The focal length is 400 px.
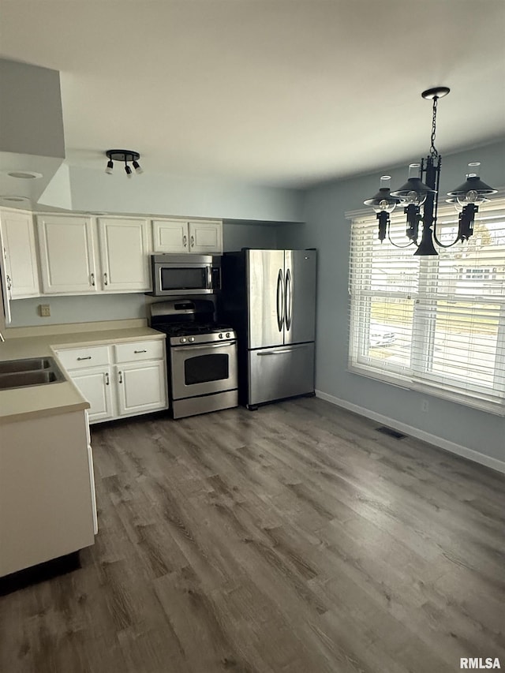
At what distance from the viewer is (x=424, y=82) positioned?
1.89 meters

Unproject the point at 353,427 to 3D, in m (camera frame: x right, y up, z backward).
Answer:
(1.00, -0.89, -3.92)

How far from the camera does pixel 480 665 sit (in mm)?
1565

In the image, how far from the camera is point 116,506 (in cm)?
265

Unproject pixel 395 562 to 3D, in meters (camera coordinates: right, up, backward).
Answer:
(0.76, -1.20, -2.13)

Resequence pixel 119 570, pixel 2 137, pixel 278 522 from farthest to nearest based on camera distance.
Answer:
1. pixel 278 522
2. pixel 119 570
3. pixel 2 137

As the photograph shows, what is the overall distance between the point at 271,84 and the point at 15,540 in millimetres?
2526

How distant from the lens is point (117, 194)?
12.0 feet

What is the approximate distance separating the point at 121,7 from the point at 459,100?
5.67 feet

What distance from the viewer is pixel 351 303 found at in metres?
4.24

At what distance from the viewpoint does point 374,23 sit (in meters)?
1.42

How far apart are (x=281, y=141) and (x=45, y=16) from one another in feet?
5.59

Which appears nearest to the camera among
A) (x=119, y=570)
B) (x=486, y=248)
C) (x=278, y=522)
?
(x=119, y=570)

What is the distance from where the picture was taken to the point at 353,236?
162 inches

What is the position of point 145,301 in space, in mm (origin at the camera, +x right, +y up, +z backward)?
(-1200, 390, -4480)

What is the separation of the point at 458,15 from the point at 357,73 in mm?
479

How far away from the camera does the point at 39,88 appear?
174cm

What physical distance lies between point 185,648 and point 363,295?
10.8ft

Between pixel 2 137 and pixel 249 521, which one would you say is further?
pixel 249 521

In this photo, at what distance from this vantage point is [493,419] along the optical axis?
305 centimetres

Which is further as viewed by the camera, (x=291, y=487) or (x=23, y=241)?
(x=23, y=241)

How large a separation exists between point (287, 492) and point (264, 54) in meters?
2.54

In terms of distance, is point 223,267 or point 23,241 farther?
point 223,267
